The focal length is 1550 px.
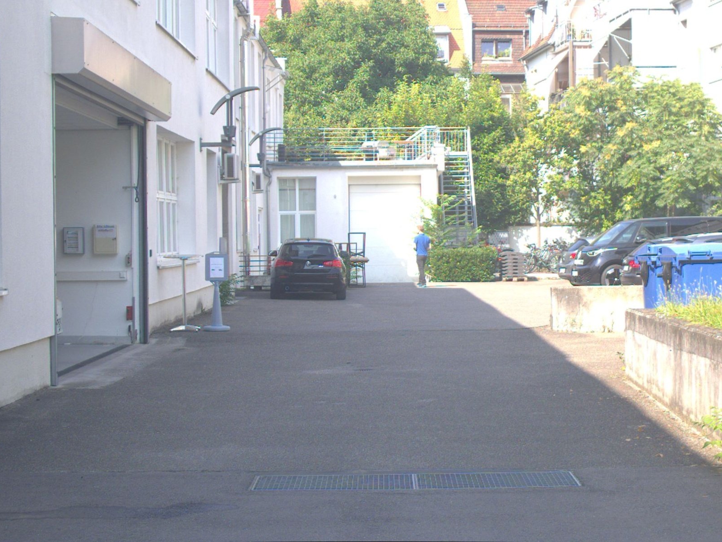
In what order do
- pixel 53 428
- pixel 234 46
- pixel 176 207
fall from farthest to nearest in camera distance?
1. pixel 234 46
2. pixel 176 207
3. pixel 53 428

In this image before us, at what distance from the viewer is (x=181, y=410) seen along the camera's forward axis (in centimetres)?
1379

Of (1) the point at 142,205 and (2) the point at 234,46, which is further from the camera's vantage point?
(2) the point at 234,46

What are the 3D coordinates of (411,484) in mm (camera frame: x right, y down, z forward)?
(324, 1369, 9996)

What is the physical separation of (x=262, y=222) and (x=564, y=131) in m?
18.0

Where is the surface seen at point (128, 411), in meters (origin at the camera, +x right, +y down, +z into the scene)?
(-2.06, 1.24, 13.71)

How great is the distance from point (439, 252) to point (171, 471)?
3434 cm

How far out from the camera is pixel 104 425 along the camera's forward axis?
506 inches

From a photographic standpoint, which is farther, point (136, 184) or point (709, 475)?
point (136, 184)

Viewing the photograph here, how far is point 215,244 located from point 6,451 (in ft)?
58.5

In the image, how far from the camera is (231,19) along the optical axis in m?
34.4

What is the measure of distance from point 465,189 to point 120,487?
48613mm

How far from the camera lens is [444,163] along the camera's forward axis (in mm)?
51209

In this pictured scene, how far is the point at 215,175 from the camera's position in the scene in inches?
1146

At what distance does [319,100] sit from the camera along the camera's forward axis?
78710mm

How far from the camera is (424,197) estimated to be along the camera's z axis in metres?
52.2

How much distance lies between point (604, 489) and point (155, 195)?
13.6 m

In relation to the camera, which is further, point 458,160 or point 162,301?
point 458,160

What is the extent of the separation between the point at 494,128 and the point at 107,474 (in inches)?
2115

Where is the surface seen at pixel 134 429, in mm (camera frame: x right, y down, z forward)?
(-1827, 1273, 12491)

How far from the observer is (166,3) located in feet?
75.1

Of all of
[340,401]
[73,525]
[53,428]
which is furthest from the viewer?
[340,401]

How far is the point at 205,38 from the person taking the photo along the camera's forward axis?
27916 millimetres
